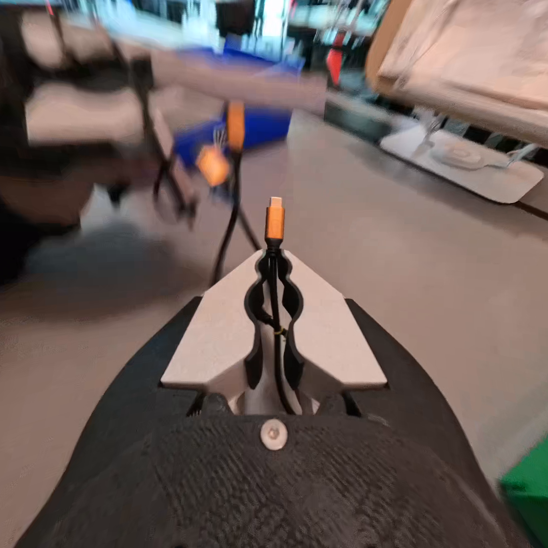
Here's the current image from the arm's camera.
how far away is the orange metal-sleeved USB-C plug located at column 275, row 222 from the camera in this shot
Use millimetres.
141 millimetres
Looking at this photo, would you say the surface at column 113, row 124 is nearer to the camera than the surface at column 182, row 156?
yes
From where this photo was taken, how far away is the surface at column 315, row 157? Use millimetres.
381 millimetres
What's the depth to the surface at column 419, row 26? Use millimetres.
289 millimetres
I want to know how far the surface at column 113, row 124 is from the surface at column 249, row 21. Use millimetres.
4035 millimetres
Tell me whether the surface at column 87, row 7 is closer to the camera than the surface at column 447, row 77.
no
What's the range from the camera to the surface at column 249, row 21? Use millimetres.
2809 millimetres
